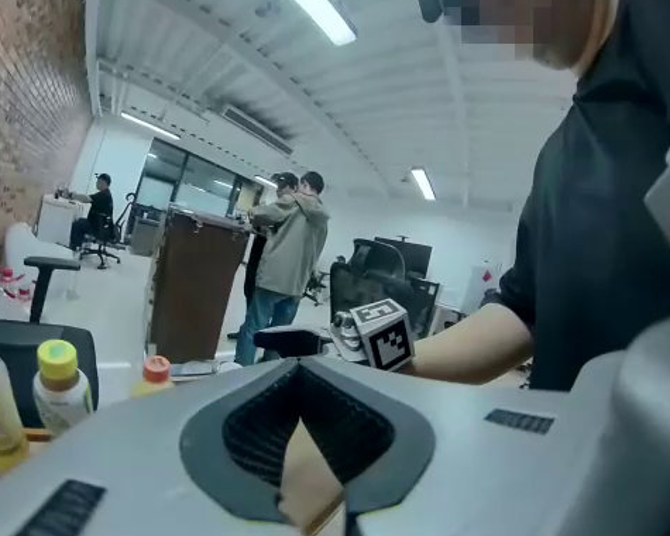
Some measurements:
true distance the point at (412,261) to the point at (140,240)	524 centimeters.
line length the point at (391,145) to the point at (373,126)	53 centimeters.
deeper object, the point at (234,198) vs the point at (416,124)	The point at (234,198).
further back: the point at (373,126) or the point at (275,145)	The point at (275,145).
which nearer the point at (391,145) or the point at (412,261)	The point at (391,145).
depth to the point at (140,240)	283 centimeters.
